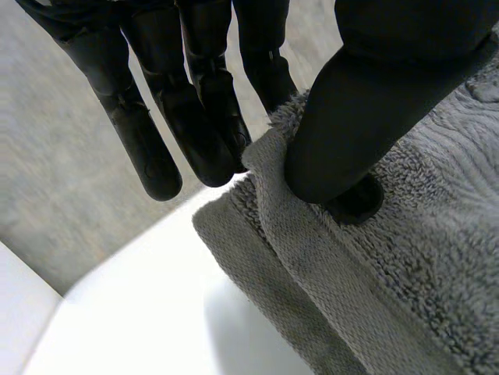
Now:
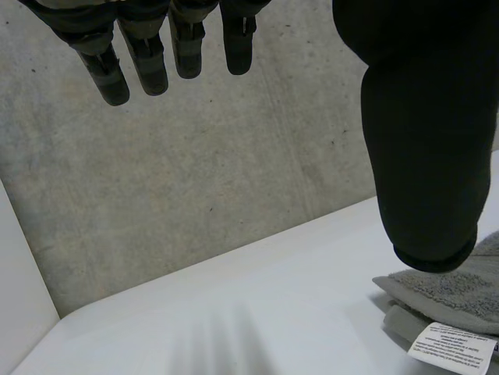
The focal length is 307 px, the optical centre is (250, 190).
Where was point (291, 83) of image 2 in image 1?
out of view
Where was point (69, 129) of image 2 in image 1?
out of view
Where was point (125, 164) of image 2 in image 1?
[70, 91]
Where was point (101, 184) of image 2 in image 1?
[49, 126]
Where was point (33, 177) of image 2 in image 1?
out of view
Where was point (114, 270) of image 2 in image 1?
[106, 226]
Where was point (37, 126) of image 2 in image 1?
out of view
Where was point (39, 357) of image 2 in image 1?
[52, 344]
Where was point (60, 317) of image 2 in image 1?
[61, 295]
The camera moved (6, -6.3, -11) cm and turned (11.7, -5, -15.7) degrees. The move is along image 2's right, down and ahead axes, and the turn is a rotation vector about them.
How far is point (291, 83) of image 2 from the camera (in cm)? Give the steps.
In image 1: out of view, so can't triangulate
Depth by eye: about 67.3 cm
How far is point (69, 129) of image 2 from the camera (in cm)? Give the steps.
In image 1: out of view, so can't triangulate
Depth by eye: about 59.9 cm
